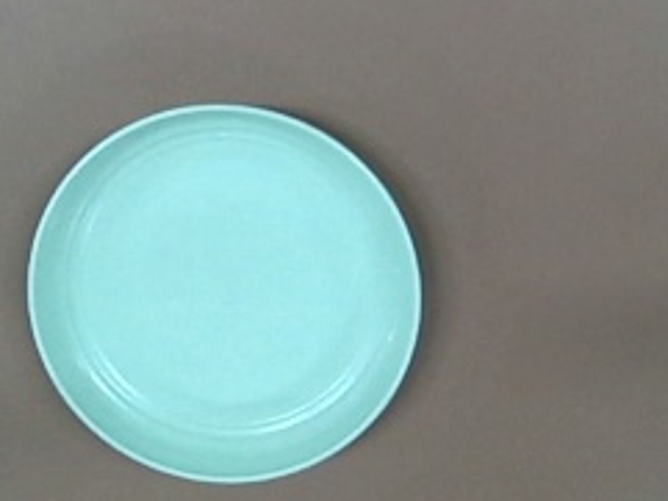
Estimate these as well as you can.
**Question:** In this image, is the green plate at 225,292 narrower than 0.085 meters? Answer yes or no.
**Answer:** no

